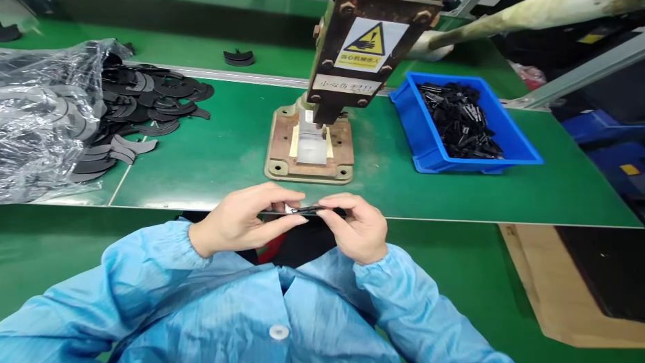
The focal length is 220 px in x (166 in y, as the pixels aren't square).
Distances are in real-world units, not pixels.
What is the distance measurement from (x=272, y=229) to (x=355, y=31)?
27.7 cm

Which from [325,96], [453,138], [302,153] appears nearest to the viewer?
[325,96]

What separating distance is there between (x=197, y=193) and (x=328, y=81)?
31.2cm

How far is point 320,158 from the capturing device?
1.235 feet

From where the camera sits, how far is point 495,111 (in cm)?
55.6

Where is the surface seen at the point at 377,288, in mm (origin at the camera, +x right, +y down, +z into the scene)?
(71, 189, 345)

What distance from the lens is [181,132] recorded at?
397 mm

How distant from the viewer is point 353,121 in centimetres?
50.8

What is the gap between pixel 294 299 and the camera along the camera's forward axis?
30.3 centimetres

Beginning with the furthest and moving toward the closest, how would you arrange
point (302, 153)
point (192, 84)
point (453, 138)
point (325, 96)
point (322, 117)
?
point (453, 138) → point (192, 84) → point (302, 153) → point (322, 117) → point (325, 96)

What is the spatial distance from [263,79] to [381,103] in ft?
1.040

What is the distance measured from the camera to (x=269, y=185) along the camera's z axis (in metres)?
0.270

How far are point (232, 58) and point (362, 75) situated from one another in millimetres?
500

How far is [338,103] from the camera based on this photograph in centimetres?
26.8

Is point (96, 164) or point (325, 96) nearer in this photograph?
point (325, 96)

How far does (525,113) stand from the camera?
2.534 ft

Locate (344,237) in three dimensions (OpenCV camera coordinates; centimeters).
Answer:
(2.6, 9.6, 31.8)

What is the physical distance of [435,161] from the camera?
0.492 metres

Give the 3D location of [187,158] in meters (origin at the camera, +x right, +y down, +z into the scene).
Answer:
(-0.252, -0.055, 0.378)

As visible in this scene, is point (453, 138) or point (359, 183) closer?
point (359, 183)

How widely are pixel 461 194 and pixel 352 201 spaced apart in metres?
0.359

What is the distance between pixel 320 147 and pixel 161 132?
1.054 feet

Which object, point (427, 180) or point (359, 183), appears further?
point (427, 180)
